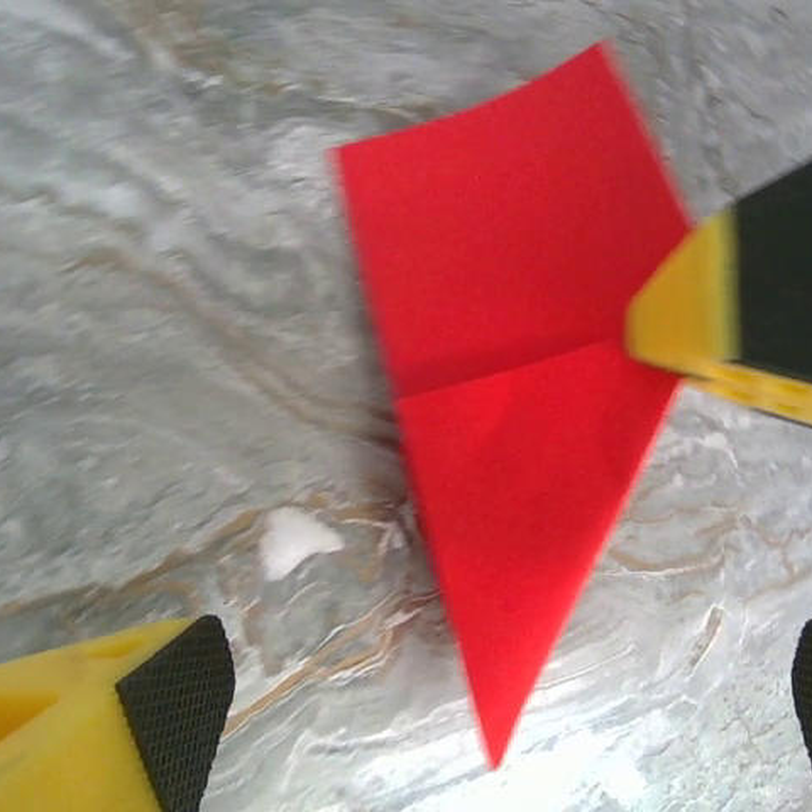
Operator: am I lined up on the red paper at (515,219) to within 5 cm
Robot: Yes.
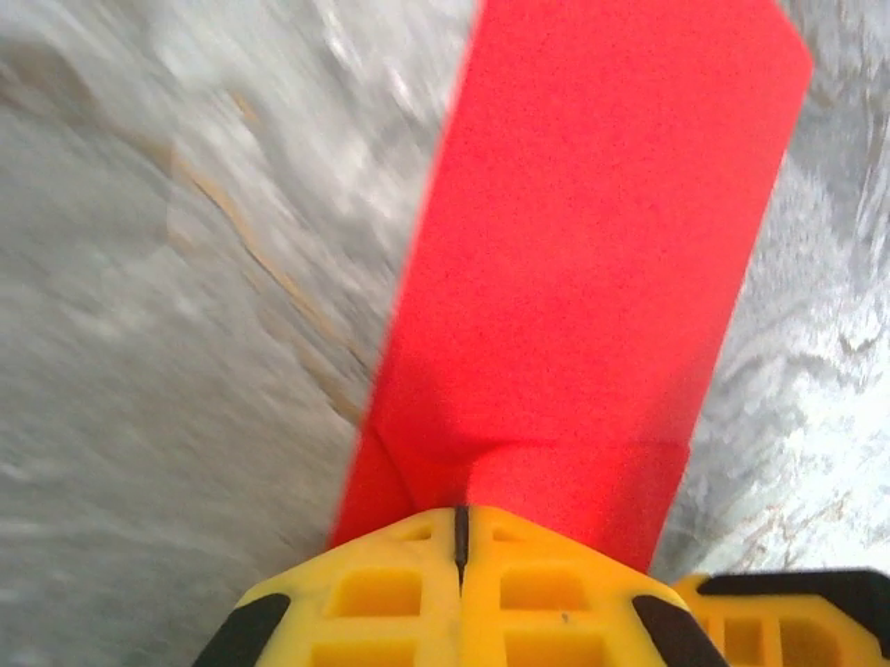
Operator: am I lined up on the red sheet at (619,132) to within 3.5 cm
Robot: No.
